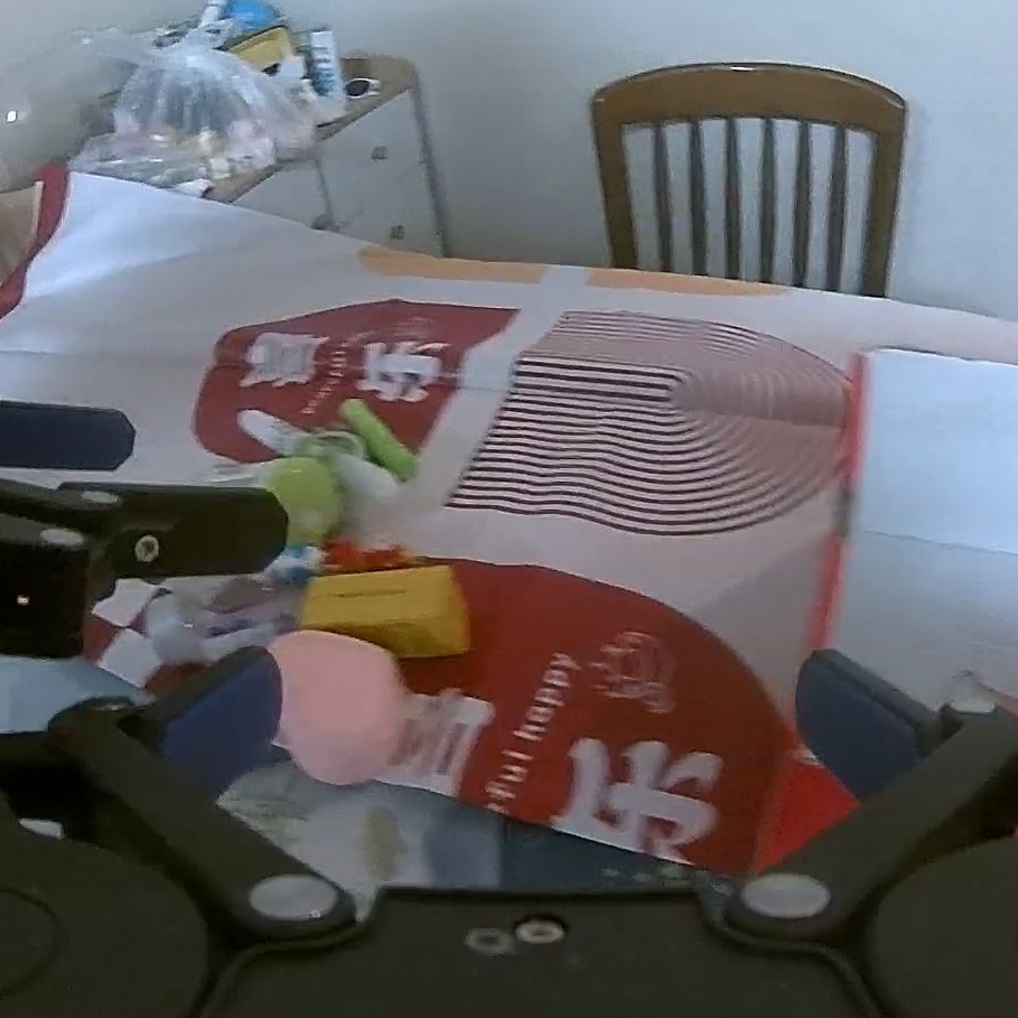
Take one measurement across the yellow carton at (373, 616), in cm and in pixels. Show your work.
Real span ≈ 7.8 cm
Edges: (301, 623), (466, 608)
Span in pixels = √((466 - 301)² + (623 - 608)²) = 166 px
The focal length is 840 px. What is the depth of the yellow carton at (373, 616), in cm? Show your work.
Distance from the camera = focal length · real span / span in pixels = 840 · 7.8 / 166 = 39.5 cm
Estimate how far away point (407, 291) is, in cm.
67.9
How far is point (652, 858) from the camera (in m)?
0.297
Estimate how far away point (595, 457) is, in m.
0.480
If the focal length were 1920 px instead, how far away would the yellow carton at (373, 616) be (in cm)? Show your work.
Distance from the camera = focal length · real span / span in pixels = 1920 · 7.8 / 166 = 90.2 cm
